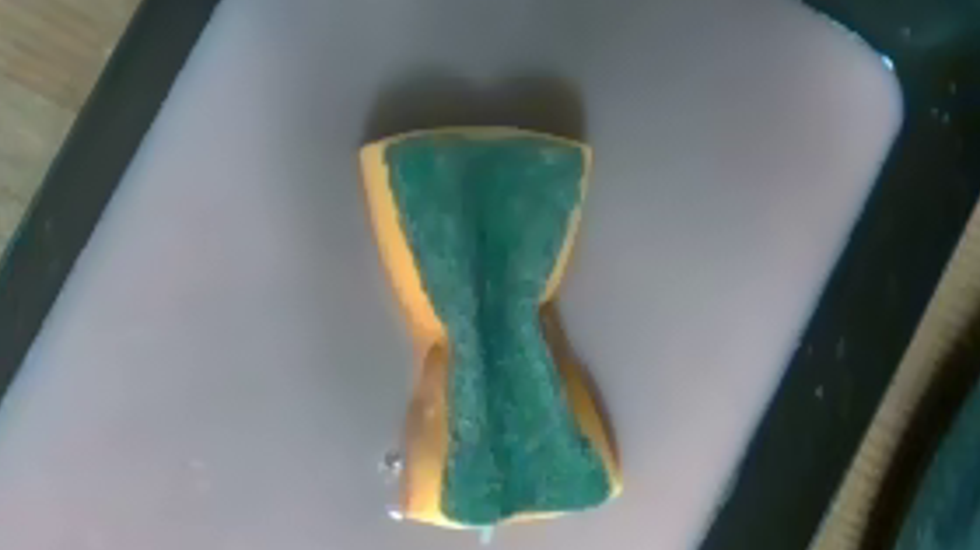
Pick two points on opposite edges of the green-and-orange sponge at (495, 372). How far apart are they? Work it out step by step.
Physical span ~ 8.8 cm
Opposite edges: (472, 128), (509, 519)
Span in the image = sqrt((509 - 472)**2 + (519 - 128)**2) = 393 px
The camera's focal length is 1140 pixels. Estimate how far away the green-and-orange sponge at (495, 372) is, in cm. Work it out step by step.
Depth = focal length * physical span / span in the image = 1140 * 8.8 / 393 = 25.5 cm
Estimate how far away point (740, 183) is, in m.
0.298
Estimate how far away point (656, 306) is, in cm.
29.4
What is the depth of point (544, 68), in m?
0.285
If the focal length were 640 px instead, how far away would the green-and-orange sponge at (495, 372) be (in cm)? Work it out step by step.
Depth = focal length * physical span / span in the image = 640 * 8.8 / 393 = 14.3 cm
